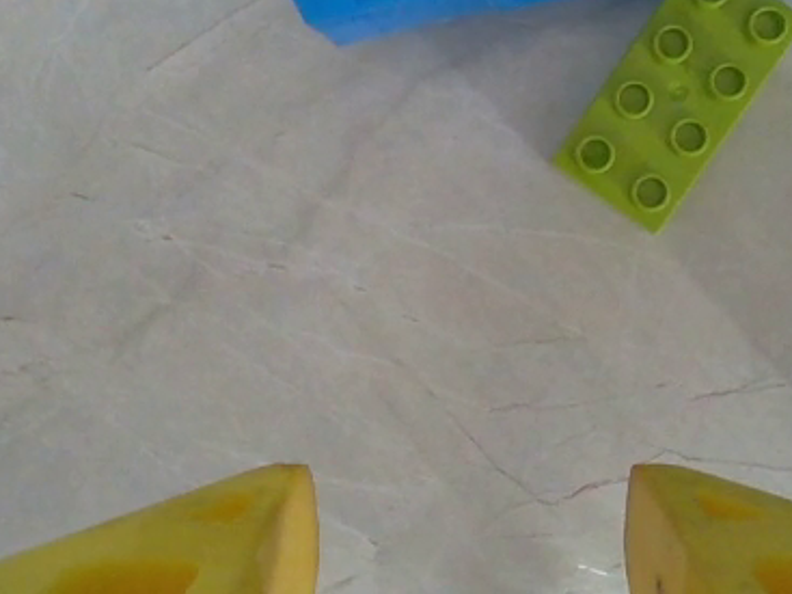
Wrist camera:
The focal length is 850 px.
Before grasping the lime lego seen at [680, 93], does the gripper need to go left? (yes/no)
no
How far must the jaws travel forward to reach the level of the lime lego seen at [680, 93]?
about 126mm
